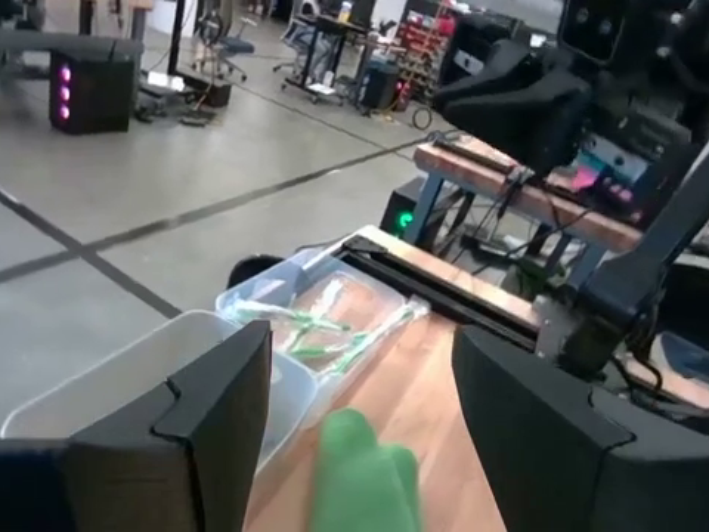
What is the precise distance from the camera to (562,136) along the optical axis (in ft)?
0.95

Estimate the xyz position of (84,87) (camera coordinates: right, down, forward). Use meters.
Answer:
(-1.741, -1.151, 2.958)

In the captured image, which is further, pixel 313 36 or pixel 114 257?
pixel 313 36

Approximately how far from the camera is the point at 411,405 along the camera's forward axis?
20.58 inches

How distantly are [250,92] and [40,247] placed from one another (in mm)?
3911

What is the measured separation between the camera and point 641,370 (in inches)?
27.15

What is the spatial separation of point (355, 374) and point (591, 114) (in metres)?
0.34

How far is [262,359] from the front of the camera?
0.09m

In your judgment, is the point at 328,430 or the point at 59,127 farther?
the point at 59,127

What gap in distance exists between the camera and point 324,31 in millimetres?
5466

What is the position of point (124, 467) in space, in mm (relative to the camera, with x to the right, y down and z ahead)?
(-21, 19, 42)

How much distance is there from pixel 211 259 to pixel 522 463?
2.31 meters

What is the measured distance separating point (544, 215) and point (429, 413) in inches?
49.30

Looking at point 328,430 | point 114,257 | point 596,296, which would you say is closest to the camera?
point 328,430

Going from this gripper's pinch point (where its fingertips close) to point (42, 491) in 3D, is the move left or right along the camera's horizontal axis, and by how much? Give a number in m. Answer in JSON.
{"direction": "left", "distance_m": 0.025}

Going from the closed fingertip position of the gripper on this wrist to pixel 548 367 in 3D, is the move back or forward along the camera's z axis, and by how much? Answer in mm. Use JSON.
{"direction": "back", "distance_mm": 26}

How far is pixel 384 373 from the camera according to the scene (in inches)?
21.91

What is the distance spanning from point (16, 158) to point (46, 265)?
1.12 m

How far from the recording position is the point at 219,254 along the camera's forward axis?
7.615ft

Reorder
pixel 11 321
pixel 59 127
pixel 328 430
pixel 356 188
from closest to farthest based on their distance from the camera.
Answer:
pixel 328 430, pixel 11 321, pixel 59 127, pixel 356 188

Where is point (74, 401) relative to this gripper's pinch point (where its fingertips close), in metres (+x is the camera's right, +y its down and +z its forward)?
(-0.199, 0.075, 0.210)

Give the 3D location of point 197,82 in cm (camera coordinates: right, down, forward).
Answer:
(-143.4, -167.3, 425.7)

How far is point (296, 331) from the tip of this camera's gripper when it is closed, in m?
0.39

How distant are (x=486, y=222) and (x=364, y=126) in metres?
2.80

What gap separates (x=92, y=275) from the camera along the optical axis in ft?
6.13

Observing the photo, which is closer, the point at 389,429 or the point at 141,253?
the point at 389,429

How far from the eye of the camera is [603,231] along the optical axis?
1517 mm
